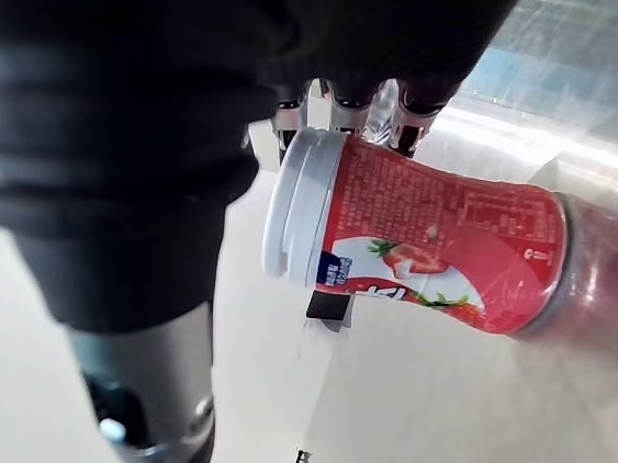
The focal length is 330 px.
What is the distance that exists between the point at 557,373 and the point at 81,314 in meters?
0.198

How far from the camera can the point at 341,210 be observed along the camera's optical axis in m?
0.125

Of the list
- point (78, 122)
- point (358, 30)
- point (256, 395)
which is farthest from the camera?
point (256, 395)

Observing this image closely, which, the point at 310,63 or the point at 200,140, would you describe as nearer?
the point at 200,140

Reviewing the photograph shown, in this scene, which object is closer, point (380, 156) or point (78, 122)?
point (78, 122)

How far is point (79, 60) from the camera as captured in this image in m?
0.041

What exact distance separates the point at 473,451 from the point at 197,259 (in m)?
0.226

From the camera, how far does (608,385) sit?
0.451 feet

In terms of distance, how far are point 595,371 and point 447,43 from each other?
0.497 ft

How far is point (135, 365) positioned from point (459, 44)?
9.8cm

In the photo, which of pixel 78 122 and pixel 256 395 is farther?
pixel 256 395

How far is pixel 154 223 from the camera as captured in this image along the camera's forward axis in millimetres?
53

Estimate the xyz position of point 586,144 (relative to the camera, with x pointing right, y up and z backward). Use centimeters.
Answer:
(14.6, 4.6, -18.4)

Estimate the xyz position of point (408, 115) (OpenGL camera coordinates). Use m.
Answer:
(0.037, 0.043, -0.128)

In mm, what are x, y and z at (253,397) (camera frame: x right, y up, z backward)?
(-132, -393, -766)

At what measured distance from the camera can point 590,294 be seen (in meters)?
0.153

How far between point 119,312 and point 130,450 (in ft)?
0.130

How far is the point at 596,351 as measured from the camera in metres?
0.146

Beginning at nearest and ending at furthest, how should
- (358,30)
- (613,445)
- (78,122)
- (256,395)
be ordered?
(78,122), (358,30), (613,445), (256,395)

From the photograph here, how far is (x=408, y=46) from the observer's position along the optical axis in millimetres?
75

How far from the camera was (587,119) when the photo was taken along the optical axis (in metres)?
0.189

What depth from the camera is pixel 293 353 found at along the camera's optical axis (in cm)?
86.2

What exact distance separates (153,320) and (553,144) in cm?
24.0
